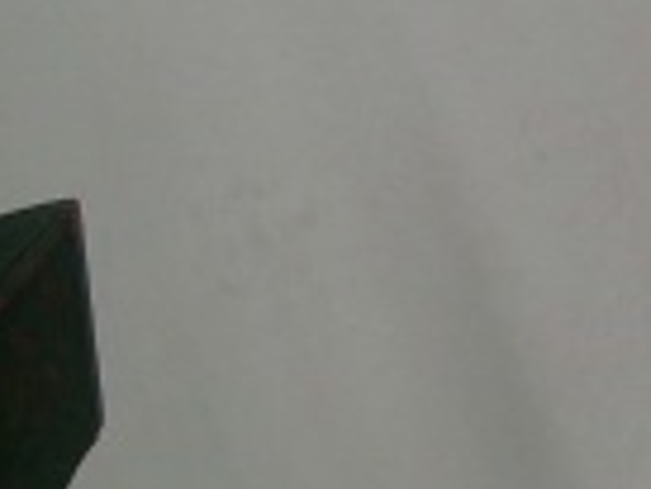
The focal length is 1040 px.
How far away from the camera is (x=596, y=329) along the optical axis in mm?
240

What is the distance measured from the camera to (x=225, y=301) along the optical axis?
0.819ft

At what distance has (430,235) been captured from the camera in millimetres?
245

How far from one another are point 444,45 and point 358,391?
0.280 ft

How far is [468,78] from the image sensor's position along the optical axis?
246mm

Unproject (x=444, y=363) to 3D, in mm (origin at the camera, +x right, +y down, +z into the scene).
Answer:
(29, 28, 243)

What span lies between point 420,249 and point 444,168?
0.066ft

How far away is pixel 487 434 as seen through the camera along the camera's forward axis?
242 millimetres

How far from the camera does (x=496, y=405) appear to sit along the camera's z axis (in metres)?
0.24

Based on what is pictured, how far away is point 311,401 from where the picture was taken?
0.808 feet

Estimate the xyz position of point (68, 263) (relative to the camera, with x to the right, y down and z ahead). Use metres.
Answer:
(-0.022, 0.002, 0.095)

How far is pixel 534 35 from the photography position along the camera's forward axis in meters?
0.24

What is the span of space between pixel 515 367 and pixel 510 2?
3.47 inches

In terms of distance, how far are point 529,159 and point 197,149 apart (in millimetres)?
80

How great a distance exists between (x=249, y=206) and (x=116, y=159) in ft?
0.11

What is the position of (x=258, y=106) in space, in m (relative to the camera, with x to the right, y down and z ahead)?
(-0.015, -0.033, 0.251)

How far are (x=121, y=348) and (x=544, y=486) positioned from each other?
0.10 meters

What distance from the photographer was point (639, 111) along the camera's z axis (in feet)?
0.79
